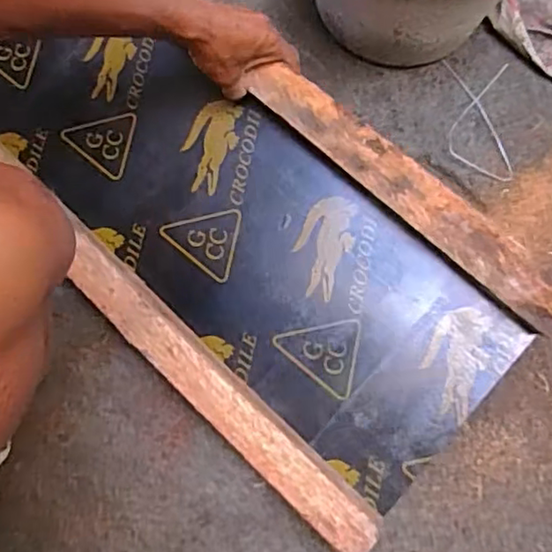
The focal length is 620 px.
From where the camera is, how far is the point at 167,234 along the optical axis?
67.4 cm

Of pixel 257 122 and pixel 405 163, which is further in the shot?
pixel 257 122

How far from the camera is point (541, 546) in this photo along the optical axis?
656 millimetres

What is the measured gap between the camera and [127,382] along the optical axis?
2.198 feet

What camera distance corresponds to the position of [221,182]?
67.2 centimetres

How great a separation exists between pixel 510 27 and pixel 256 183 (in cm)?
39.6

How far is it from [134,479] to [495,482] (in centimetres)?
36.1

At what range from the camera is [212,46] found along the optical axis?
55.1 cm

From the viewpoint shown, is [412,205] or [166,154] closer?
[412,205]

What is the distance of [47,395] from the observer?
66.5 cm

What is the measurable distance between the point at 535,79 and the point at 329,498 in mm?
565

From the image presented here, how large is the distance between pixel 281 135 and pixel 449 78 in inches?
10.29

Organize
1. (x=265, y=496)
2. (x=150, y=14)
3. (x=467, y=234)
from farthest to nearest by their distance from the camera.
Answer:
(x=265, y=496) → (x=467, y=234) → (x=150, y=14)

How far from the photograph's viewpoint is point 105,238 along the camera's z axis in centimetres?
67.9

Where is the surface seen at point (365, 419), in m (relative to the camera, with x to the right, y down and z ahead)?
(0.087, 0.135, 0.636)

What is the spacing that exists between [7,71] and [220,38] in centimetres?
32.2

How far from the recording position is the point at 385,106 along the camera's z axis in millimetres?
760

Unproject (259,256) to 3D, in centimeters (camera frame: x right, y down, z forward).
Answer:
(-1.8, -2.4, 65.9)

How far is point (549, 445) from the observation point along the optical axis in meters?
0.68

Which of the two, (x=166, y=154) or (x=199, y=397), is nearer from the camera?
(x=199, y=397)

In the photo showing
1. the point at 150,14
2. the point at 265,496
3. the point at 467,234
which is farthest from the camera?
the point at 265,496

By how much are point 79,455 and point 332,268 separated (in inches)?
12.57

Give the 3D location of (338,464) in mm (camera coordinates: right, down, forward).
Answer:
(59, 177, 637)
